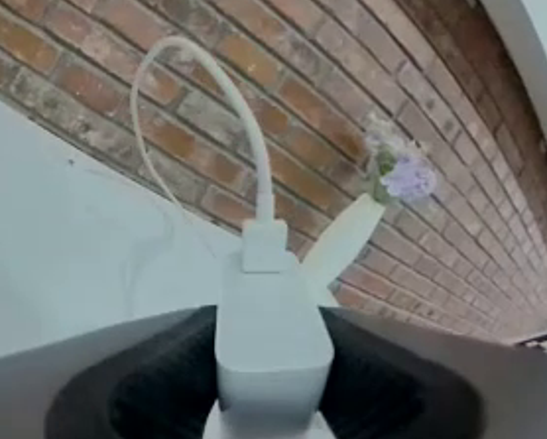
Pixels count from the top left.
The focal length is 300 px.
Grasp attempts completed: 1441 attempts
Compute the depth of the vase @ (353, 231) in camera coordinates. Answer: About 534 mm
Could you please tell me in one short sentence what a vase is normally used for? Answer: A vase is normally used for holding and displaying flowers.
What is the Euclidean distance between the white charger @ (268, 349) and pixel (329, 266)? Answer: About 491 mm
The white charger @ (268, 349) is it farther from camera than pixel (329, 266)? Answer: No
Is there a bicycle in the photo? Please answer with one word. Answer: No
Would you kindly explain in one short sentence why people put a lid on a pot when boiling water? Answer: A lid traps heat, so the water boils faster.
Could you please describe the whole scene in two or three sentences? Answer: A gripper with dark fingers is at the bottom of the view, with a white block-shaped object and its looping white cable in front of it. Behind them are a pale vase holding a purple flower, a smooth white surface and a brick wall.
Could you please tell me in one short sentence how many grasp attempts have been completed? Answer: 1441 grasp attempts have been completed.
